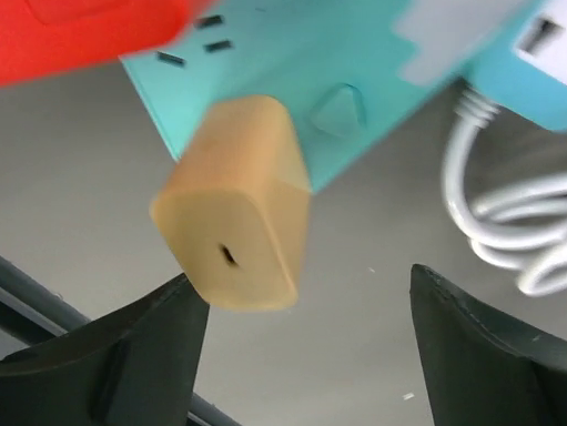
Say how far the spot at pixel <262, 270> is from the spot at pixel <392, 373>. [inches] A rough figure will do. 9 inches
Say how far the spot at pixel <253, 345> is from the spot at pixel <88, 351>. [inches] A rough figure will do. 8 inches
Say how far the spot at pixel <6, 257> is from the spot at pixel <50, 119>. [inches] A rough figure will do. 3 inches
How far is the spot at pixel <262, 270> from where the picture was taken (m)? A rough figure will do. 0.09 metres
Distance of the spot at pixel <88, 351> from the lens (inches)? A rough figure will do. 3 inches
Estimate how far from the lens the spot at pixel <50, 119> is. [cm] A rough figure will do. 16 centimetres
